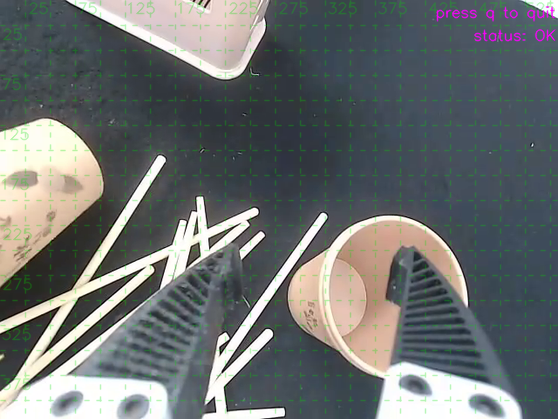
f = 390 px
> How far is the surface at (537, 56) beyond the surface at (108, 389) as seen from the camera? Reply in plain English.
It's 30.3 cm deeper.
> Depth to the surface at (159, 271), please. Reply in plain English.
I'd say 24.5 cm.
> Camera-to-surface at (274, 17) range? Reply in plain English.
It's 31.8 cm away.
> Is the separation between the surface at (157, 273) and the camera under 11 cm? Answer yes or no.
no
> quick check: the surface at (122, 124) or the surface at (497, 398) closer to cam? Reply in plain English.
The surface at (497, 398) is closer to the camera.
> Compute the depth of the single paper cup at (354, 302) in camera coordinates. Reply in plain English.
Around 26.7 cm.
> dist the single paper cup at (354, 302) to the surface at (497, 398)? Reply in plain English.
Somewhere around 19.4 cm.
